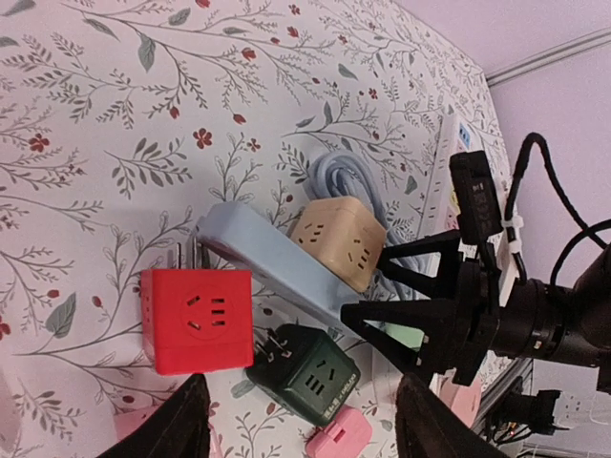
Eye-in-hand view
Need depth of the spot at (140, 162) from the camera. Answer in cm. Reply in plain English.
The spot at (140, 162) is at a depth of 21.4 cm.
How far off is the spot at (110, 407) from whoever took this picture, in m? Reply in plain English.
Seen from the camera, the spot at (110, 407) lies at a depth of 0.173 m.
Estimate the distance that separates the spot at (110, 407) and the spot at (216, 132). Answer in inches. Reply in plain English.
The actual distance between the spot at (110, 407) and the spot at (216, 132) is close to 8.9 in.
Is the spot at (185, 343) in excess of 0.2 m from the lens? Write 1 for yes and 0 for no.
0
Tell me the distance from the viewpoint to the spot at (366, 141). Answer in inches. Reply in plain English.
Relative to the camera, the spot at (366, 141) sits at a depth of 14.0 in.
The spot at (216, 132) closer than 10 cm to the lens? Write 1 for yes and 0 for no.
0
